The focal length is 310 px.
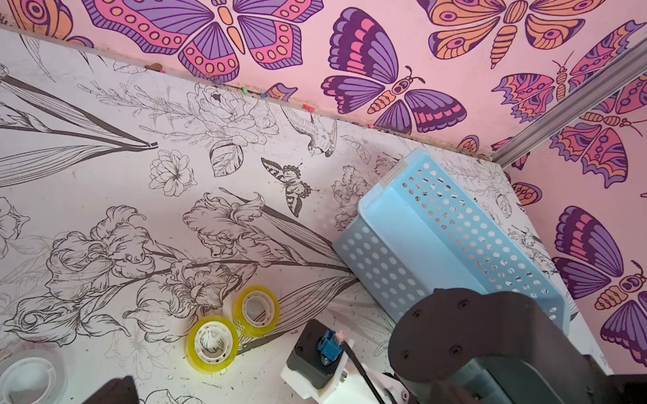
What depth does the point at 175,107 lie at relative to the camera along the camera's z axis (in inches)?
16.44

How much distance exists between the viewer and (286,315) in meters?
0.343

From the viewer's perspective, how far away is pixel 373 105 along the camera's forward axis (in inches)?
24.56

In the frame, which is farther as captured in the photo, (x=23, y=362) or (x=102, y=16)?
(x=102, y=16)

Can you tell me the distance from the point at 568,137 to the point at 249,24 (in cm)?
67.8

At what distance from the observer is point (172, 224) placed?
13.00 inches

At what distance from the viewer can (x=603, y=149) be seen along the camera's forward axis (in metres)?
0.681

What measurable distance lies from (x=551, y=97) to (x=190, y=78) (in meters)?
0.708

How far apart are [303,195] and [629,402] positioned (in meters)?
0.354

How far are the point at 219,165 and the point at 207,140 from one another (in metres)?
0.041

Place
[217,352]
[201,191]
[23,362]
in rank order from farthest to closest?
[201,191] > [217,352] > [23,362]

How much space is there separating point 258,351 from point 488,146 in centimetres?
71.4

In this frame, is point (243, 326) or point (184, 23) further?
point (184, 23)

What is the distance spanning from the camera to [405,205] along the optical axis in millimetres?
516

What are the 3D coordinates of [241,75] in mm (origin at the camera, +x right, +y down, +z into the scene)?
(-138, -194, 512)

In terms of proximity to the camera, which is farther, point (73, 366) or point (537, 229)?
point (537, 229)

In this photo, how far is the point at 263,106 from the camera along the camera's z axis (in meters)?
0.507

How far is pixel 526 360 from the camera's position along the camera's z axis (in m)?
0.124

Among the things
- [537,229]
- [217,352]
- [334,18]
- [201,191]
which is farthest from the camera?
[537,229]

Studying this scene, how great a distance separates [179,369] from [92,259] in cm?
12.8

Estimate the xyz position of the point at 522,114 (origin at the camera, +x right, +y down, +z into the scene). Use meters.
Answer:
(0.415, -0.172, 0.735)

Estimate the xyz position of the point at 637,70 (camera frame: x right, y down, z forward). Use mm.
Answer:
(556, -218, 654)

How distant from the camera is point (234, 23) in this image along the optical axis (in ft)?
1.477
